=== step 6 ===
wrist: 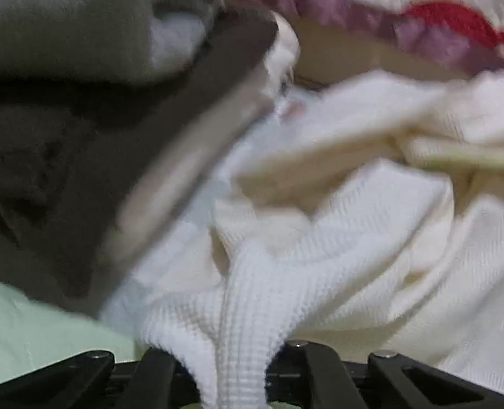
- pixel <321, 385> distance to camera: 7.9 cm.
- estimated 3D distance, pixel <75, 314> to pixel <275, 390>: 18.6 cm.
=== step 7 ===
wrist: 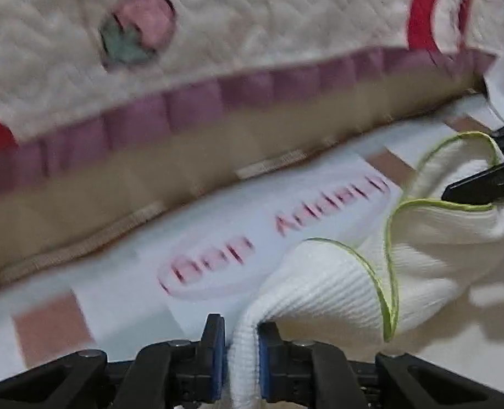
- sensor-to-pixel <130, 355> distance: 31.4 cm.
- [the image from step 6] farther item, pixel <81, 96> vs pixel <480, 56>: Pixel <480, 56>.
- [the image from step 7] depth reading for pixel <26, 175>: 34.2 cm.
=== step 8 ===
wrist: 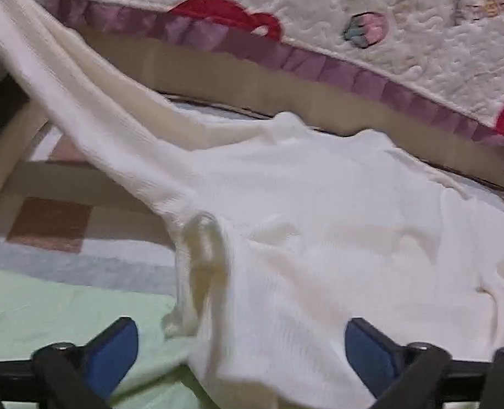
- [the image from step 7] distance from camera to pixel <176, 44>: 34.9 cm.
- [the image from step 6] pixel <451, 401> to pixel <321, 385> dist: 3.0 cm.
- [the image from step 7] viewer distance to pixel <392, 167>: 48.9 cm.
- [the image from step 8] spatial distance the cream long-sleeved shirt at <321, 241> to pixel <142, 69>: 43.8 cm.
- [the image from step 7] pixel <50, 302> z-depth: 35.6 cm.
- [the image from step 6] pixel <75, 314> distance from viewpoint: 23.6 cm.
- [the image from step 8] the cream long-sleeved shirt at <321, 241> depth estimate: 39.0 cm.
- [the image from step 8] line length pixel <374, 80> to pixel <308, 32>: 14.7 cm.
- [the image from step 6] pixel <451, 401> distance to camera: 7.4 cm.
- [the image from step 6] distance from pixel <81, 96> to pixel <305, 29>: 36.8 cm.
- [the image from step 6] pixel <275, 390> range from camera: 9.4 cm.
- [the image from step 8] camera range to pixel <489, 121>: 72.9 cm.
